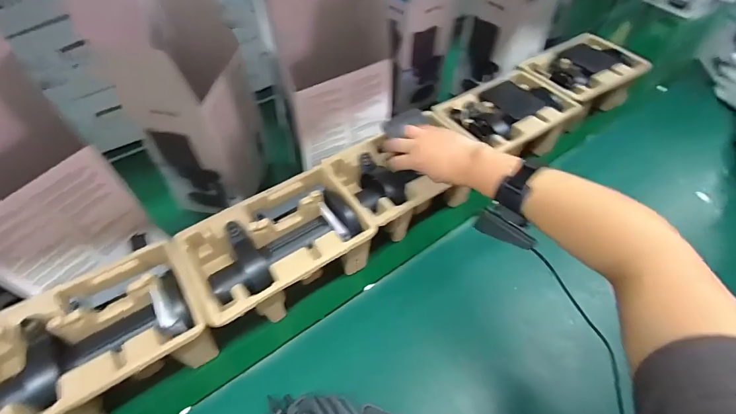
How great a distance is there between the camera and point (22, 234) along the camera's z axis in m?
0.380

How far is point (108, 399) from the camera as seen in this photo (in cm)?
45.4

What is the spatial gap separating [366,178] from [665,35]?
1.160 meters

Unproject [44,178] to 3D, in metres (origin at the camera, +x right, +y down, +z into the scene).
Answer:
(-0.331, -0.029, 0.382)

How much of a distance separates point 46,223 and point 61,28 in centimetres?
37.3

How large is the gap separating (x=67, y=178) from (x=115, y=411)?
28.4 centimetres

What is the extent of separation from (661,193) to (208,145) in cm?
99.3

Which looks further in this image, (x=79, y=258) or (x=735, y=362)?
(x=79, y=258)

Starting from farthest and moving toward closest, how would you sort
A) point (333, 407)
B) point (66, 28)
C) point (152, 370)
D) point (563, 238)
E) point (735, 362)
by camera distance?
point (66, 28), point (152, 370), point (333, 407), point (563, 238), point (735, 362)

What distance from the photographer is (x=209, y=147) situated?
0.512m

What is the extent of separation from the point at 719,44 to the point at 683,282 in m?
0.977

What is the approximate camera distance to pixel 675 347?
0.250 m

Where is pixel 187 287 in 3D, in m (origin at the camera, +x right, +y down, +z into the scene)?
(-0.213, 0.095, 0.441)

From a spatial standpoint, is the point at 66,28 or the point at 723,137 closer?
the point at 66,28

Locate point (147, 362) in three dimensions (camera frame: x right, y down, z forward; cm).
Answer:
(-23.0, 16.1, 38.8)

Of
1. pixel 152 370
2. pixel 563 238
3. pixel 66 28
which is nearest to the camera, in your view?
pixel 563 238

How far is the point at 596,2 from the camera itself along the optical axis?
4.478 ft

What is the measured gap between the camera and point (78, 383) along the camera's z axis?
0.372 m

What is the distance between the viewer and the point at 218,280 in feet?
1.578

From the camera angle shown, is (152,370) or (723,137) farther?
(723,137)

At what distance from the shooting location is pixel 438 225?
2.322 ft

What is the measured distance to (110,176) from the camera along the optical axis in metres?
0.443

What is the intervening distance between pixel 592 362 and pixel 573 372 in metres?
0.033
